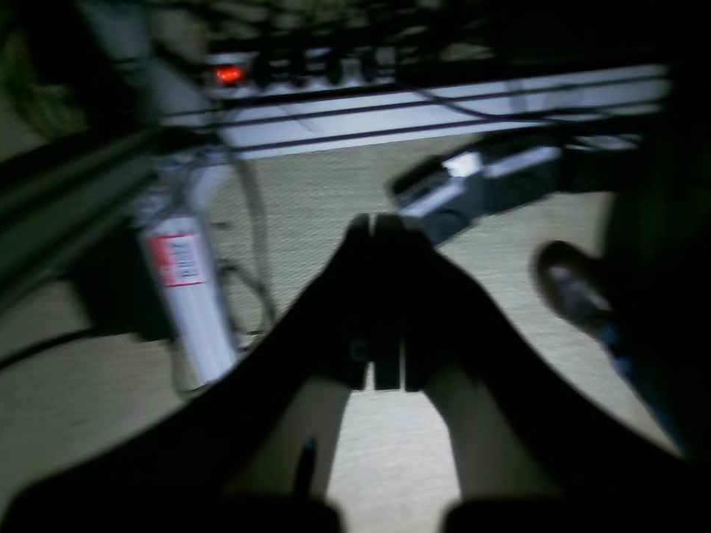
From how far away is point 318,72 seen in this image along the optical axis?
47.1 centimetres

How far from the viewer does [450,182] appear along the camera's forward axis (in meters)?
0.56

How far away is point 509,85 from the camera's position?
1.501ft

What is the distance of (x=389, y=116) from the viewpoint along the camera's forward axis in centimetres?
48.7

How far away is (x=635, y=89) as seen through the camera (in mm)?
441

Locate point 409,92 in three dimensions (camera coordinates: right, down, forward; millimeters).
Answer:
(64, -205, 473)

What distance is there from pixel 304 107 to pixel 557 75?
0.971 feet

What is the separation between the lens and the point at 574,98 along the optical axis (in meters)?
0.46

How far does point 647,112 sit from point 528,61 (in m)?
0.16

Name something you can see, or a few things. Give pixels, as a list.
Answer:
- shoe (572, 289)

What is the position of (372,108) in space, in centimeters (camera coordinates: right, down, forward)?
(2.1, -18.8, 48.4)

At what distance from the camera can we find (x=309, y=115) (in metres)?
0.49

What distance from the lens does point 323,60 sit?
0.47 meters
